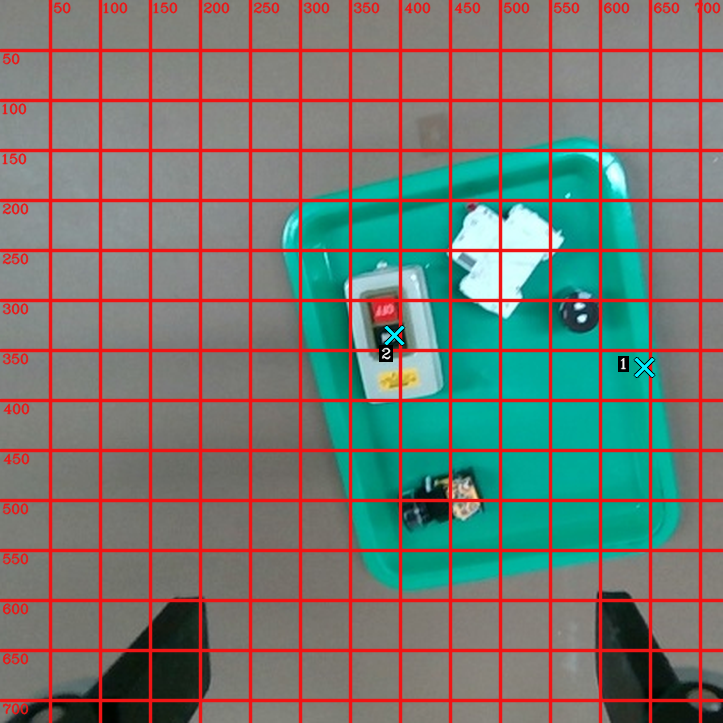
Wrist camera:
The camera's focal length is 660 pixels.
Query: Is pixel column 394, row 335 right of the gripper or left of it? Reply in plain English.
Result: Pixel column 394, row 335 lies to the gripper's left.
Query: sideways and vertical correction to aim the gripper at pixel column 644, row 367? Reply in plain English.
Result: Relative to where the gripper currently aims, pixel column 644, row 367 lies 16.0 cm right and 2.6 cm up.
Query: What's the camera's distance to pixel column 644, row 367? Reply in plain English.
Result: In camera coordinates, pixel column 644, row 367 has a depth of 50.2 cm.
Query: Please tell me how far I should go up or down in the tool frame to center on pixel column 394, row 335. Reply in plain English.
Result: Looking through the wrist camera, the vertical separation between the gripper's forward line and pixel column 394, row 335 is 5.1 cm up.
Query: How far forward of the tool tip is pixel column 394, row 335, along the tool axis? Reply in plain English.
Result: The remaining forward travel before the fingers are even with pixel column 394, row 335 is 32.8 cm.
